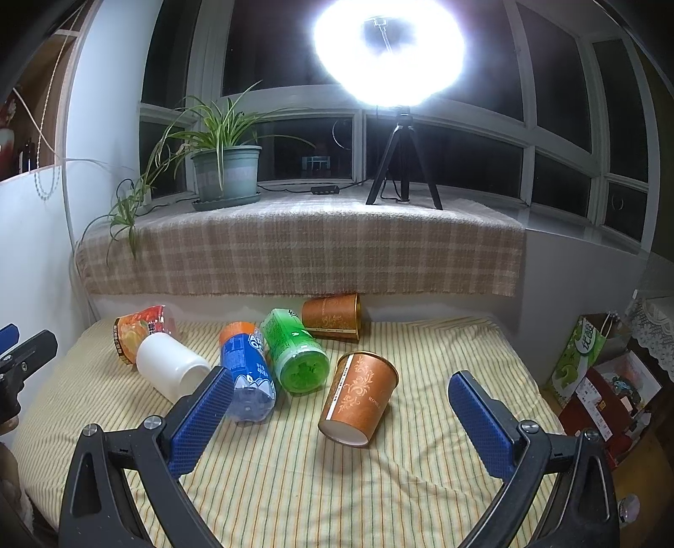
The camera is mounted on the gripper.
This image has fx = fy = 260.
Estimate how far from the lens the surface at (335, 120) is. In cm, please. Return JSON. -> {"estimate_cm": 94.3}
Find the distance between the surface at (275, 214) and the camera. In cm, please. Return JSON. -> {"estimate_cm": 35.8}
Find the distance between the striped cloth at (295, 485) and the camera. In cm, please. Return JSON. -> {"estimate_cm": 19.3}
Does the green bottle fall at a range of less than 38 cm from the camera? Return JSON. -> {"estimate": true}
